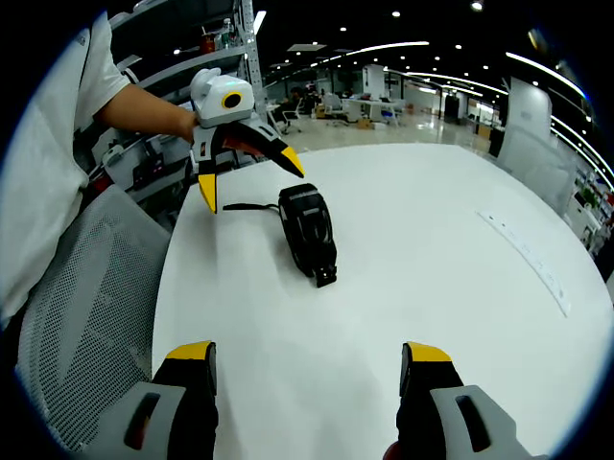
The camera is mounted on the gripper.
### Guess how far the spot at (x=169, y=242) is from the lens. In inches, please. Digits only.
13.1

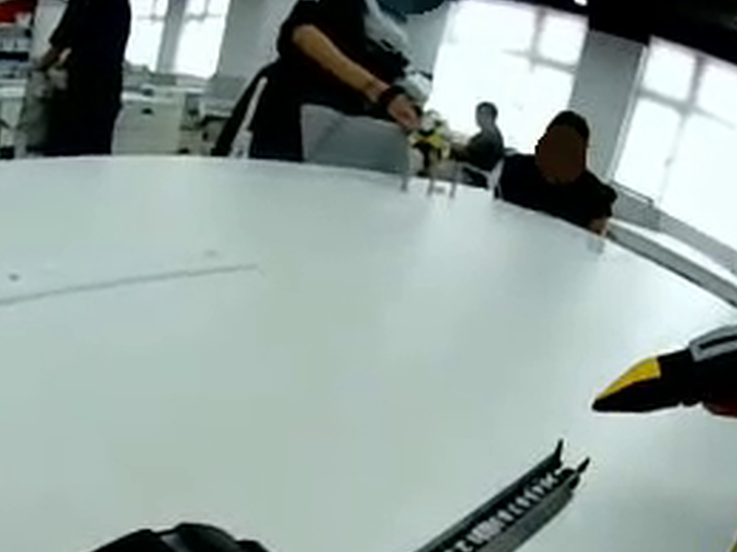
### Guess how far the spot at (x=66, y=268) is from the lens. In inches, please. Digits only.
18.9

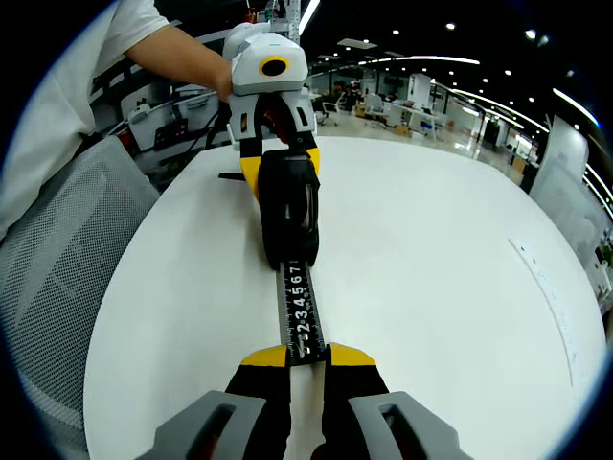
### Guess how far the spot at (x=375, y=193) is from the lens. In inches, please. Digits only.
11.4

